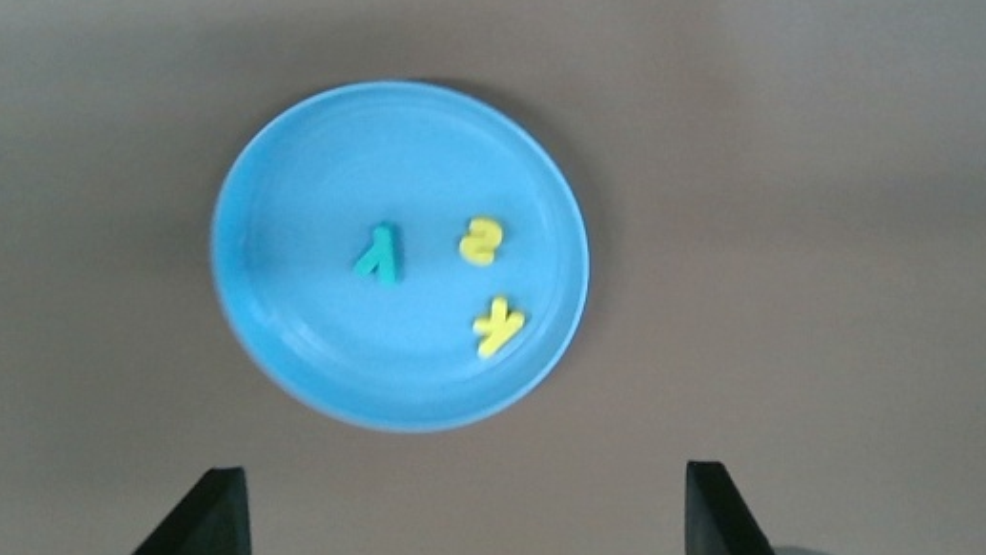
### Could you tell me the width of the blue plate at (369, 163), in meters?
0.197 meters

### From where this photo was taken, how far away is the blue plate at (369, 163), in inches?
15.3 inches

